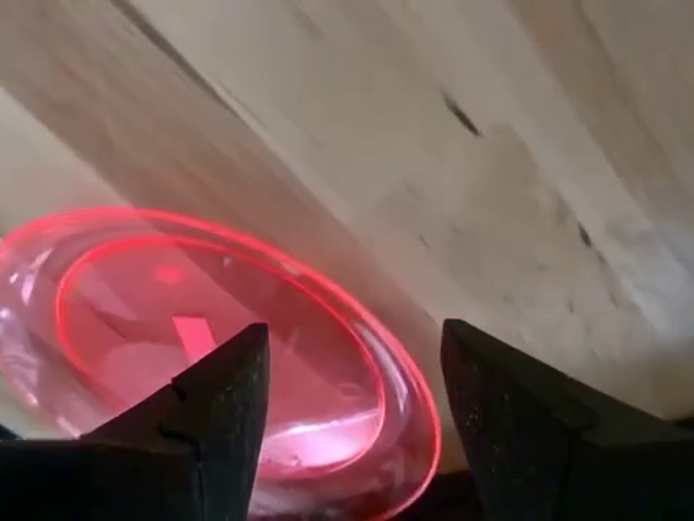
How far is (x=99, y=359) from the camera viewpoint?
0.562 ft

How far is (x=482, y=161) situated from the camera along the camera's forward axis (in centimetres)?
10.0

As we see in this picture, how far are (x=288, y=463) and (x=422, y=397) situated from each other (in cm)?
7.2

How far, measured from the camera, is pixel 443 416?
0.490ft

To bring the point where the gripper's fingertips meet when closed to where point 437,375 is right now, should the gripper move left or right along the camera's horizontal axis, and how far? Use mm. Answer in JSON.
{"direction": "right", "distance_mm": 24}

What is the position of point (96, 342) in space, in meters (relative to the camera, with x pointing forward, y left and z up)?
(0.166, 0.093, -0.030)

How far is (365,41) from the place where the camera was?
0.296 feet

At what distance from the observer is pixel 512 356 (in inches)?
3.40

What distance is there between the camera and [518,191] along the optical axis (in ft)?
0.336

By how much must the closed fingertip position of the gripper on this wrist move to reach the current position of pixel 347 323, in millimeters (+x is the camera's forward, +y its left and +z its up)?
(25, 3, 0)

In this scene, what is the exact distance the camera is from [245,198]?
0.383 feet

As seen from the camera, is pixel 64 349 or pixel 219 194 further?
pixel 64 349

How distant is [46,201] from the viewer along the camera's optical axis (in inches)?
5.11

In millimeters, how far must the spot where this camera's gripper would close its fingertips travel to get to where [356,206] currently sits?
31

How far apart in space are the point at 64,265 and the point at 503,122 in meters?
0.136

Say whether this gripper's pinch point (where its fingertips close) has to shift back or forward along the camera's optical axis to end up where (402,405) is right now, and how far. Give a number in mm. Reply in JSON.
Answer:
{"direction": "forward", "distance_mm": 41}

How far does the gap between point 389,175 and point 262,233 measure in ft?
0.123

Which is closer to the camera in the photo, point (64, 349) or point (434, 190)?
point (434, 190)

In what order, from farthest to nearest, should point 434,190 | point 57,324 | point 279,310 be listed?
point 57,324 > point 279,310 > point 434,190

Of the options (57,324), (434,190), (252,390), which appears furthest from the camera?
(57,324)

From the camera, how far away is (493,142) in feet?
0.320

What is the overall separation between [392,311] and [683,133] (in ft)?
0.239

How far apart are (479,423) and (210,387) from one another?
0.162ft

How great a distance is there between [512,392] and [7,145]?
0.137 meters

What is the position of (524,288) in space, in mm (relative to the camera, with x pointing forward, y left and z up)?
(116, -43, -7)

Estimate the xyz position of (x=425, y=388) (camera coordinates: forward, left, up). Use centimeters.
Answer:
(14.4, -2.4, -3.9)

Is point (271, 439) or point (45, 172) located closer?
point (45, 172)
